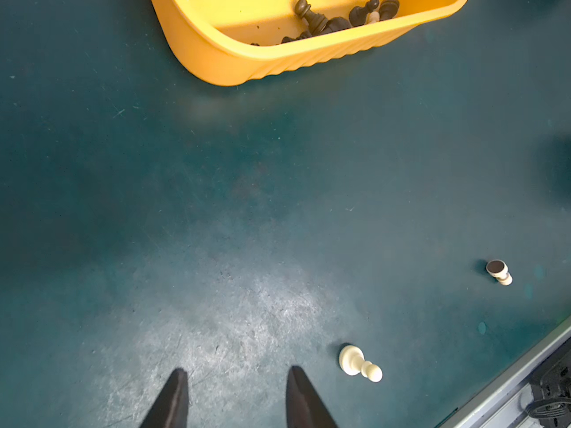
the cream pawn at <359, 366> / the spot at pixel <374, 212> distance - 5 inches
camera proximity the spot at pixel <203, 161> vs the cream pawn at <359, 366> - The spot at pixel <203, 161>
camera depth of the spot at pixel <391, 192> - 11 inches
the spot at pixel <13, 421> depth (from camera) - 5 inches
